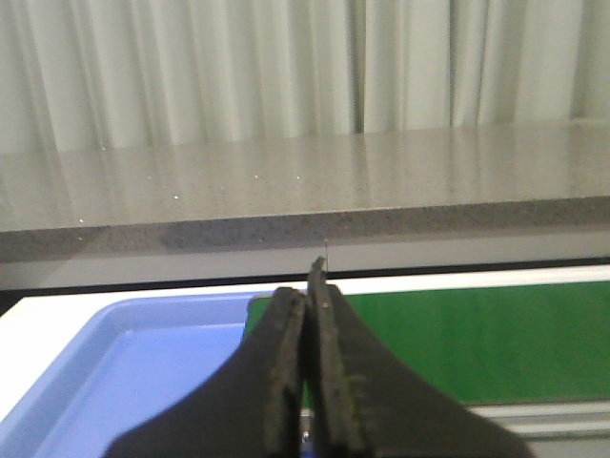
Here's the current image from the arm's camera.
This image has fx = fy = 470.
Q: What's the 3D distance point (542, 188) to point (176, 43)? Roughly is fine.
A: approx. 0.82 m
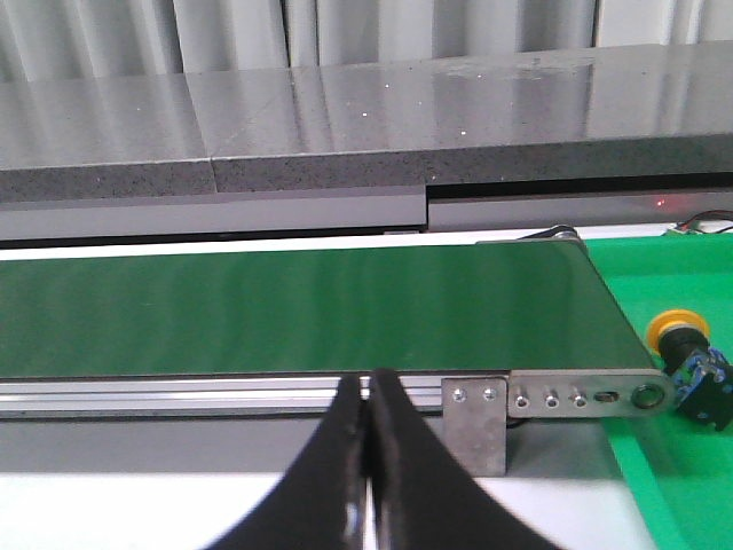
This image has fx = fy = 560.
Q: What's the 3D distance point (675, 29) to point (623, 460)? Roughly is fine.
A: approx. 0.98 m
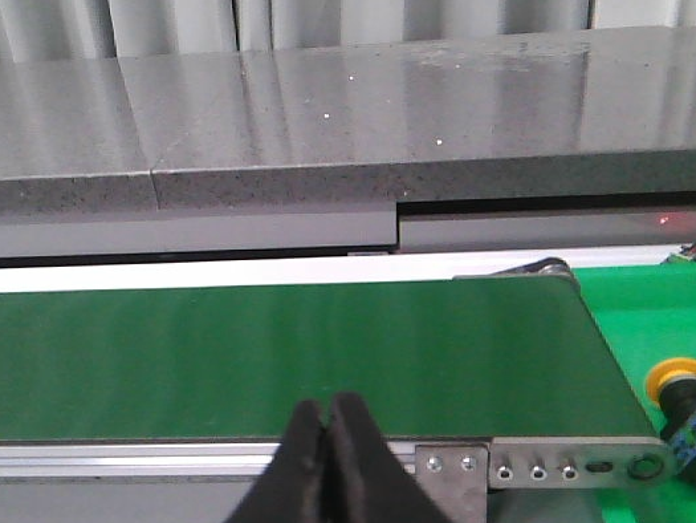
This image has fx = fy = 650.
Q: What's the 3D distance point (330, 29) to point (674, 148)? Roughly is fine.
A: approx. 0.72 m
